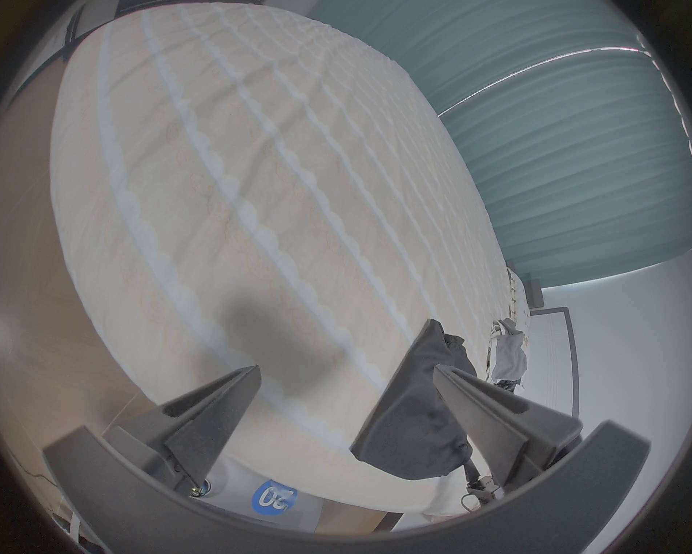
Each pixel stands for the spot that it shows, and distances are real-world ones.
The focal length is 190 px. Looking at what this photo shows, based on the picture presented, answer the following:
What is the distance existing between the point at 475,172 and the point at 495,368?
1385mm

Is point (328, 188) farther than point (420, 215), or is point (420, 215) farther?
point (420, 215)

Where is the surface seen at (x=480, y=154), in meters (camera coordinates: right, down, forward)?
(0.989, -0.898, 1.052)

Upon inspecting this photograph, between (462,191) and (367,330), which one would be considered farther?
(462,191)

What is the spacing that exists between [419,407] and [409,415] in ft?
0.061

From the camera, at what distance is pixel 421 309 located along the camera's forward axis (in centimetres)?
27.4

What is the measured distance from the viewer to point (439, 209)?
39.8 cm

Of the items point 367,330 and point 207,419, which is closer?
point 207,419

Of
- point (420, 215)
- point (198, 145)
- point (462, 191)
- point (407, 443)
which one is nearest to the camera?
point (198, 145)

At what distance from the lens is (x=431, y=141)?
0.522 metres

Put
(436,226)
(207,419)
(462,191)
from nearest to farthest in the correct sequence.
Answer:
(207,419)
(436,226)
(462,191)

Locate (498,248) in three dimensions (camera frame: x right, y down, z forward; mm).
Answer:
(983, -186, 1010)

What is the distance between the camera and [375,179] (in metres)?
0.259

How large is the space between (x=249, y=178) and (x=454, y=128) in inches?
63.61

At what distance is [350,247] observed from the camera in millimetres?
204

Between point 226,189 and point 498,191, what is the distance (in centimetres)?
170.7

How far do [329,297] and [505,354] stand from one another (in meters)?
0.644

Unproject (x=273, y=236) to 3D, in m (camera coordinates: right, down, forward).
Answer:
(-0.061, -0.034, 0.150)

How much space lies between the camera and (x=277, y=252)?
150 mm

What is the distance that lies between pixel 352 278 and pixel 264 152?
0.156 metres

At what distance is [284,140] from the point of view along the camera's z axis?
17.1 cm

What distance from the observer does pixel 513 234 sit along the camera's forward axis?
4.008ft

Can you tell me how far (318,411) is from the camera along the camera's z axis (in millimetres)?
144
